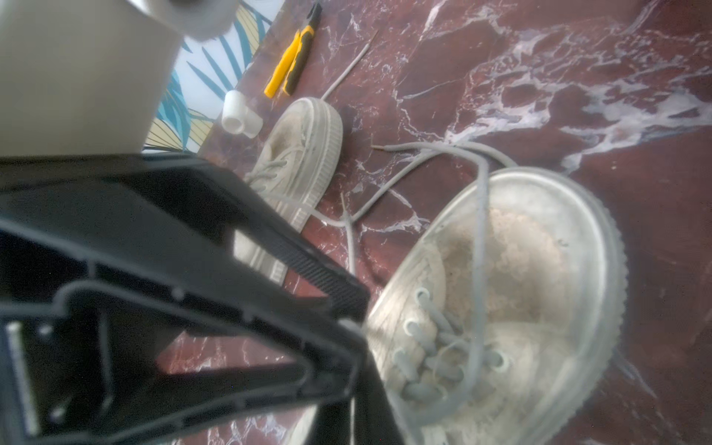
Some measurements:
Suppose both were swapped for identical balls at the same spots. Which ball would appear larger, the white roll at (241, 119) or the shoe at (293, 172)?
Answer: the shoe
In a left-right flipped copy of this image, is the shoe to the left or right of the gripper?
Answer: right
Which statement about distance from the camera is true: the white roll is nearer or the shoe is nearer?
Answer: the shoe is nearer
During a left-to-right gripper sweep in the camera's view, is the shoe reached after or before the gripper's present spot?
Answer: before
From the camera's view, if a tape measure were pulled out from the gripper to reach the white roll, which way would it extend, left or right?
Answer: left
